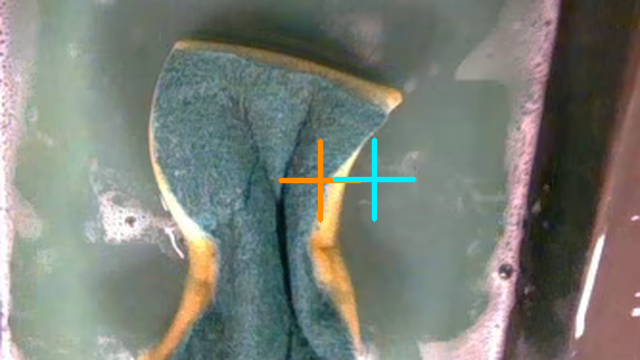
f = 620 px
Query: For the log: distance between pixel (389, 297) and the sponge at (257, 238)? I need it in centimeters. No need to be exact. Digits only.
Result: 6
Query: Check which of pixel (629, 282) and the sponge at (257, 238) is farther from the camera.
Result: pixel (629, 282)
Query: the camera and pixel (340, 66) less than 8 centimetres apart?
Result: nope
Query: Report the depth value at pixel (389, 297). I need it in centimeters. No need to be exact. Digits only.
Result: 22
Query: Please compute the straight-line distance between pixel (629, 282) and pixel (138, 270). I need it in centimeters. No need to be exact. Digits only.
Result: 17
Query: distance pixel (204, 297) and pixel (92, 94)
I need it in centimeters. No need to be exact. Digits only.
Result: 7
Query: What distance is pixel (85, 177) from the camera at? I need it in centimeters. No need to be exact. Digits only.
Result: 20
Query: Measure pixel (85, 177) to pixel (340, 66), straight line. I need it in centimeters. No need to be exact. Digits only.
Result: 9
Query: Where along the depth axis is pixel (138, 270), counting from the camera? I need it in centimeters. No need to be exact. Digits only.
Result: 21
